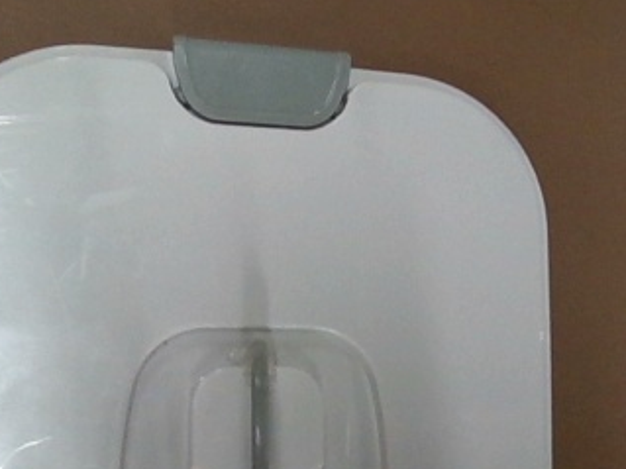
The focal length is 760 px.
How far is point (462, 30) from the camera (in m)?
0.306
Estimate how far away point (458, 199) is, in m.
0.295
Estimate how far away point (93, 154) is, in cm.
26.3
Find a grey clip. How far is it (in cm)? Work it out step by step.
Position in the image: (265, 85)
Endpoints: (177, 77), (345, 94)
Size in the image = sqrt((345 - 177)**2 + (94 - 77)**2) = 169 px
Physical size ~ 6.1 cm
Depth = focal length * physical size / size in the image = 760 * 6.1 / 169 = 27.4 cm
